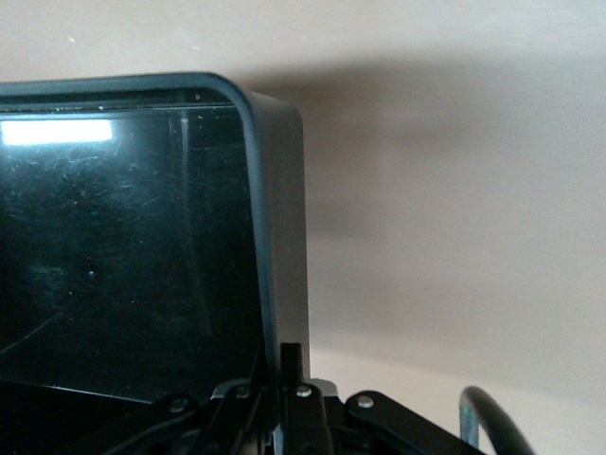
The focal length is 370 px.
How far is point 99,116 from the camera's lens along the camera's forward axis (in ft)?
0.650

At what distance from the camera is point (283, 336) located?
0.462 feet

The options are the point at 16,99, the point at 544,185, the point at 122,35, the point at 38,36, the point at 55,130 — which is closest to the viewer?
the point at 16,99

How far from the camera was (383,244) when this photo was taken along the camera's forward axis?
1.012 feet

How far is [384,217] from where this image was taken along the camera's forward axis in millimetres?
298

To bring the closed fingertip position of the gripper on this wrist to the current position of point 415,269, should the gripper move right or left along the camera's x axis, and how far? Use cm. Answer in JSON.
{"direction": "right", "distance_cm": 10.3}

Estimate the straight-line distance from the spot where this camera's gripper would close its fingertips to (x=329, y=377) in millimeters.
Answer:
257

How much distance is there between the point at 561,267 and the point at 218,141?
0.253 meters

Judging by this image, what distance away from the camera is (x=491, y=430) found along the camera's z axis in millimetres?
155

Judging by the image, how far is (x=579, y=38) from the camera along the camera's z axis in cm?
20.9

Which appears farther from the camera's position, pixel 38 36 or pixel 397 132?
pixel 38 36

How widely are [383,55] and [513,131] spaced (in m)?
0.101

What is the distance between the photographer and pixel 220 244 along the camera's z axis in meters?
0.216

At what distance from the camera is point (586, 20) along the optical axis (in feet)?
0.672

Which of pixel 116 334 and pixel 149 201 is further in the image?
pixel 116 334

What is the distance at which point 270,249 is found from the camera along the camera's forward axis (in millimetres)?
119

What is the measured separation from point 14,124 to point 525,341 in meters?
0.389

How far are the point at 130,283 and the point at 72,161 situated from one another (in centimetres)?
8.2

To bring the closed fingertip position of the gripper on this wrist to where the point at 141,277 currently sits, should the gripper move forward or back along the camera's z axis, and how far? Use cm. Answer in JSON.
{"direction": "forward", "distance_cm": 7.0}

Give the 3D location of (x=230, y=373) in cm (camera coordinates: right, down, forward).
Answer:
(-5.1, 9.8, 24.9)

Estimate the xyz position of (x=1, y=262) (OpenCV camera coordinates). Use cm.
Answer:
(-20.9, 2.3, 25.0)

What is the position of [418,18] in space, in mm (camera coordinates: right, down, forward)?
(73, -135, 234)

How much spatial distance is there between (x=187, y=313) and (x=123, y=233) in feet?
0.210

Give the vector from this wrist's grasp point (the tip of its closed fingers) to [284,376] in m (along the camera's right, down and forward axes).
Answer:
(0.003, -0.006, -0.031)

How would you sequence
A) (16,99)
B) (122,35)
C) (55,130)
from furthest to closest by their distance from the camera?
(122,35) → (55,130) → (16,99)

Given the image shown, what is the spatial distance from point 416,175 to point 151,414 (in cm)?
23.3

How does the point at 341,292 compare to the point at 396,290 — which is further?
the point at 341,292
